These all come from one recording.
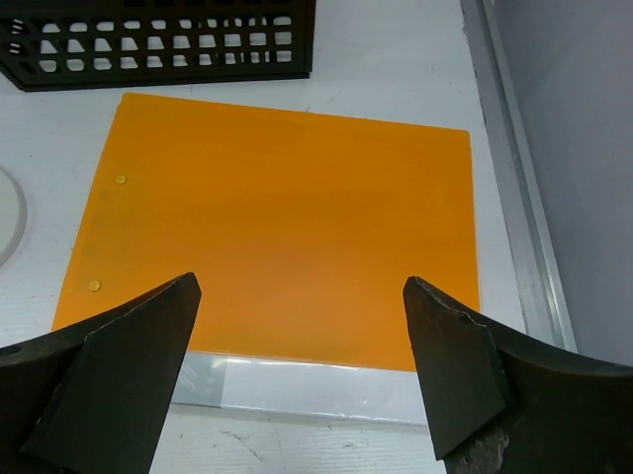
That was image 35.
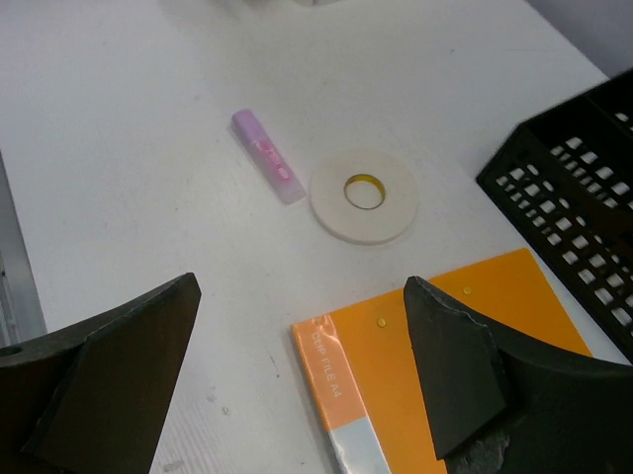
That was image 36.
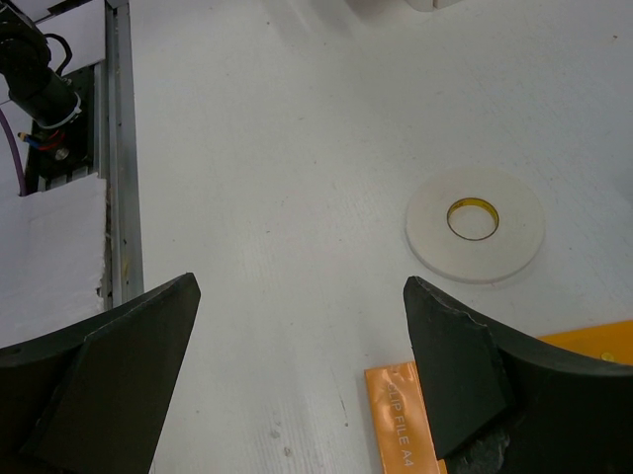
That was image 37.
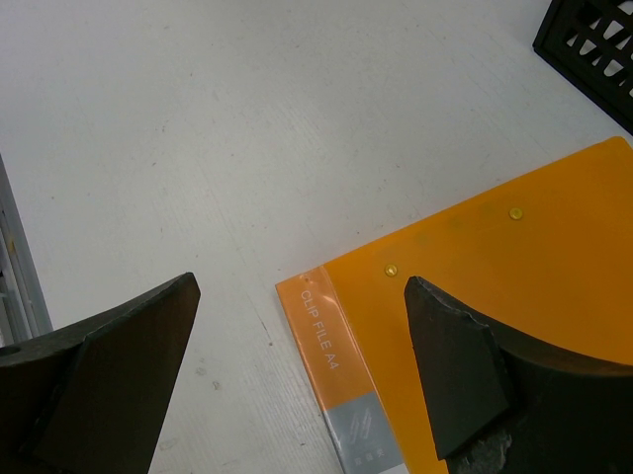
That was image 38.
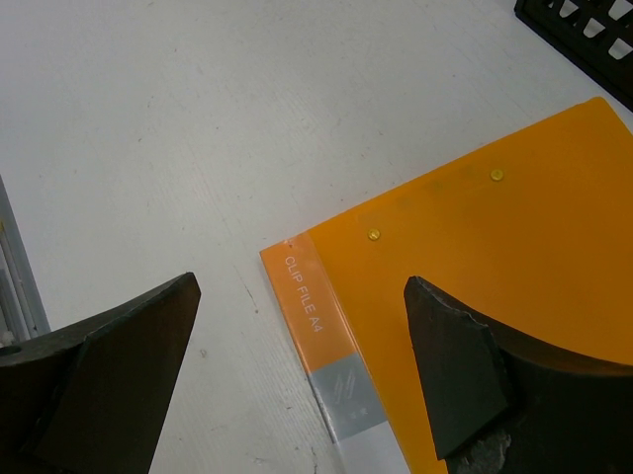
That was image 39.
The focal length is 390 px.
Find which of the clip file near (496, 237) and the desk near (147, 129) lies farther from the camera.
The desk, by depth.
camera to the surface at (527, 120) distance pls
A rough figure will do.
Close to 26 cm.
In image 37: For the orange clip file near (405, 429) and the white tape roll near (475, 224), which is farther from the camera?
It would be the white tape roll.
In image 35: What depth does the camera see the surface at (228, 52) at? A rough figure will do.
The depth is 32 cm.
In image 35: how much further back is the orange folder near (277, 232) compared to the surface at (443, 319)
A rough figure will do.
It's 20 cm farther away.
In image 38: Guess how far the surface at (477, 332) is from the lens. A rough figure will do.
9 cm from the camera.
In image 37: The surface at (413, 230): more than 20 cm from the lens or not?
Yes
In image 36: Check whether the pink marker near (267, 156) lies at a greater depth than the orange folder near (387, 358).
Yes
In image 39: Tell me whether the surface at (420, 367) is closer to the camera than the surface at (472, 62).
Yes
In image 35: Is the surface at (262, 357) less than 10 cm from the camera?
No
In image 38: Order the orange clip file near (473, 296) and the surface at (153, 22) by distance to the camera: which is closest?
I'd say the orange clip file near (473, 296).
